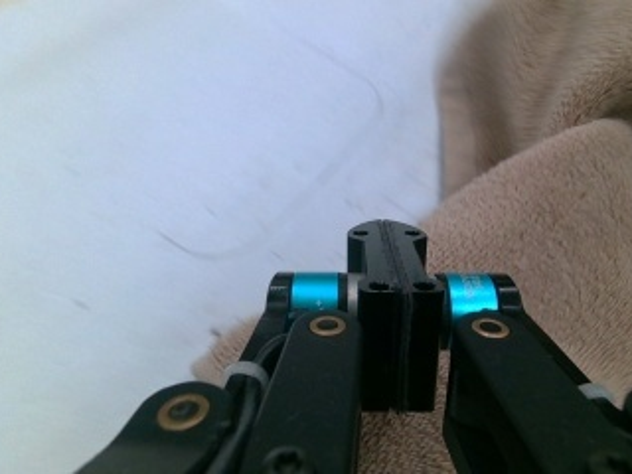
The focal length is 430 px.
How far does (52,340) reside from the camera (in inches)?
6.44

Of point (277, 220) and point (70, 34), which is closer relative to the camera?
point (277, 220)

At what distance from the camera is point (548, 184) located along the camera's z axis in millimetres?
167

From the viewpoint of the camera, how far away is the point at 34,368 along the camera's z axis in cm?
15.9

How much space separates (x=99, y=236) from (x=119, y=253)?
0.042ft

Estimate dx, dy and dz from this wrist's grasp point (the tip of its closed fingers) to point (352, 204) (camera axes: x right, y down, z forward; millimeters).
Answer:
(0, -22, 81)

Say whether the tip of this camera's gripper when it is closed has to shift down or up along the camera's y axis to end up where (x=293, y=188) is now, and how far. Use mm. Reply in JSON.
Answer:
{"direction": "up", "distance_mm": 30}

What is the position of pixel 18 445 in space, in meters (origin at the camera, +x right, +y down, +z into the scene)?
(-0.098, 0.069, 0.147)

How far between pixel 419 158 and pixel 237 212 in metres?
0.092

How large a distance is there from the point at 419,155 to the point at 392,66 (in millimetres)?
67

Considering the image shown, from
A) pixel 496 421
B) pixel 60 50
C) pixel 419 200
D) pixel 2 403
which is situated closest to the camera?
pixel 496 421

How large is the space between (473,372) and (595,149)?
149 millimetres

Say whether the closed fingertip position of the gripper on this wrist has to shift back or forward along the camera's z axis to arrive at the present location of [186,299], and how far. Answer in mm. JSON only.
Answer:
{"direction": "forward", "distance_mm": 58}

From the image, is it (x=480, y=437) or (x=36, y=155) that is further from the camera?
(x=36, y=155)

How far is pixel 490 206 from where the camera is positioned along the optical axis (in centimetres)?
16.8

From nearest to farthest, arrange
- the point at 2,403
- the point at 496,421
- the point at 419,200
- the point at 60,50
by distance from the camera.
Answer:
the point at 496,421 → the point at 2,403 → the point at 419,200 → the point at 60,50

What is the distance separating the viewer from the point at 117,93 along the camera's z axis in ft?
0.731

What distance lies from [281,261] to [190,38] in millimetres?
151

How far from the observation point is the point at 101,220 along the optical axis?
0.188 m

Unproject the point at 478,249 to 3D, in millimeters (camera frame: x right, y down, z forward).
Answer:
(62, 5, 160)

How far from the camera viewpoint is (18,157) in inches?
7.92

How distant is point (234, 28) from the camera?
0.828ft

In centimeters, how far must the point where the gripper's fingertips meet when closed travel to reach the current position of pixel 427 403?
3.8

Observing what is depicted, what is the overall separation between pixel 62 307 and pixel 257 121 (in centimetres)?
11.8

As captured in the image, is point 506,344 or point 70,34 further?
point 70,34

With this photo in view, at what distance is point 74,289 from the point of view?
0.173 metres

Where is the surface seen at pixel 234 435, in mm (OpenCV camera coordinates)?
(-11, 27, 58)
